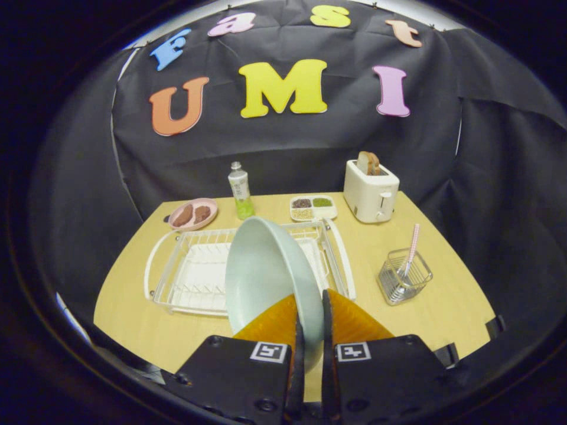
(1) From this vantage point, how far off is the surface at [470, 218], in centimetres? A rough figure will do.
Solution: Around 60 centimetres.
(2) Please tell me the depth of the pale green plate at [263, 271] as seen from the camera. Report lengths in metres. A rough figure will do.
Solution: Roughly 0.22 metres from the viewpoint.
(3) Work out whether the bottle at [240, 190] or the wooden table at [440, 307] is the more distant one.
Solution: The bottle lies farther out.
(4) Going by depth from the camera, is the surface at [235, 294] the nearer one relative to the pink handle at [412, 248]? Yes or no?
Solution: Yes.
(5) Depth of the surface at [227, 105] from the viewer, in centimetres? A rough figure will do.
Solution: About 63 centimetres.
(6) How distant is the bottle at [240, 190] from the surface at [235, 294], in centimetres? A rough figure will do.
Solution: I get 42 centimetres.
